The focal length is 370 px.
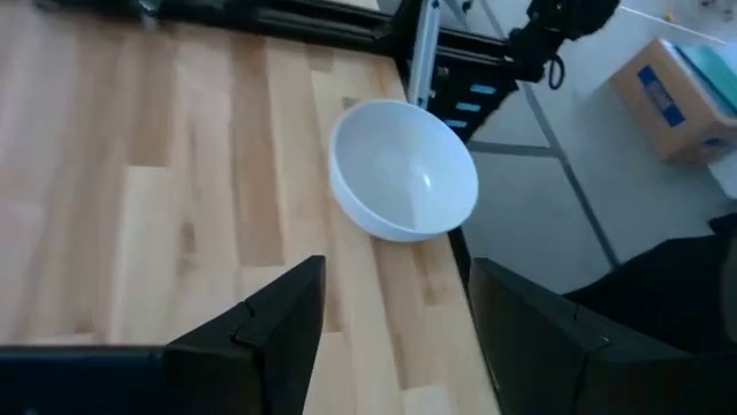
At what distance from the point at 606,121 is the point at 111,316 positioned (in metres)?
2.77

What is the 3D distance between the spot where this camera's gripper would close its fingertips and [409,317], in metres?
0.26

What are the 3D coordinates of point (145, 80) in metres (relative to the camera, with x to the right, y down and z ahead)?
(-0.230, -0.133, 0.378)

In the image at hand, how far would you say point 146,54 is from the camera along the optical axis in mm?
392

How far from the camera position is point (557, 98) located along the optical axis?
7.561 ft

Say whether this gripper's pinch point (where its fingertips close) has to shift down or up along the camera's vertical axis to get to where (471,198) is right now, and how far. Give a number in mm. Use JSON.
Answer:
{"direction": "up", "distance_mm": 30}

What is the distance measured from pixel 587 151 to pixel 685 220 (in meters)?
0.69

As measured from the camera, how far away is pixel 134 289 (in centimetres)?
28.4

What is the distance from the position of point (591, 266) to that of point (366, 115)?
1662mm

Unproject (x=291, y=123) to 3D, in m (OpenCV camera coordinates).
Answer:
(-0.088, -0.097, 0.416)

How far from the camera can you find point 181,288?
0.30m

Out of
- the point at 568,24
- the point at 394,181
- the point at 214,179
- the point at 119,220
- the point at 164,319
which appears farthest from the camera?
the point at 568,24

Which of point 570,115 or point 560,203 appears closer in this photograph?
point 560,203

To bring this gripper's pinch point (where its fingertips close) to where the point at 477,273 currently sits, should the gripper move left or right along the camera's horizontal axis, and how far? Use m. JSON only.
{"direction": "right", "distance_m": 0.018}

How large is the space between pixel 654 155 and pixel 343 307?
2.75 meters

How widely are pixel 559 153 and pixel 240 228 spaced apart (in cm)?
204.8

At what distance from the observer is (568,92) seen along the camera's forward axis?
238.2cm

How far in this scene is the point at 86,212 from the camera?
29.9 centimetres

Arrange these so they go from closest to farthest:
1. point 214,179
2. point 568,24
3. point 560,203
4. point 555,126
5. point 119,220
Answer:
point 119,220, point 214,179, point 568,24, point 560,203, point 555,126

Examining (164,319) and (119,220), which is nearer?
(164,319)

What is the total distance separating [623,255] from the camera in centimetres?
178.7

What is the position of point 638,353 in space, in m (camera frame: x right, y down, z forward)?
(0.040, 0.022, 0.056)

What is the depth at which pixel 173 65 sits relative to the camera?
1.307 feet

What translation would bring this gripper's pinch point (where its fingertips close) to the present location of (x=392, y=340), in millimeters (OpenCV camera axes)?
(9, 98, 227)

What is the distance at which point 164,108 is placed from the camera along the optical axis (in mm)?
369

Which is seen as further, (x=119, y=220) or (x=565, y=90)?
(x=565, y=90)

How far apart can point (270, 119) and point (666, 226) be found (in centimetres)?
237.6
